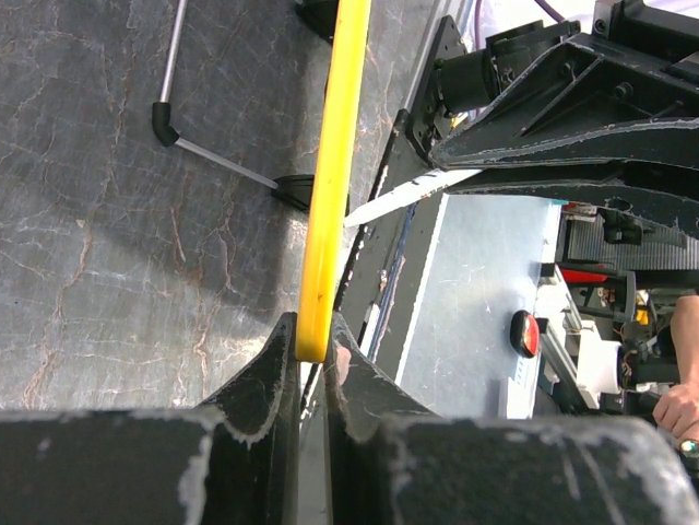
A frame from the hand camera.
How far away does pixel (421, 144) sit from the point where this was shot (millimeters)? 523 millimeters
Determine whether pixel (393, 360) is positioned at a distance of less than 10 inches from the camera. No
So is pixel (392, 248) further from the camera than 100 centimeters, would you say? No
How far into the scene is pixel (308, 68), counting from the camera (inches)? 15.2 inches
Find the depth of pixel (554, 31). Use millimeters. 454 millimeters
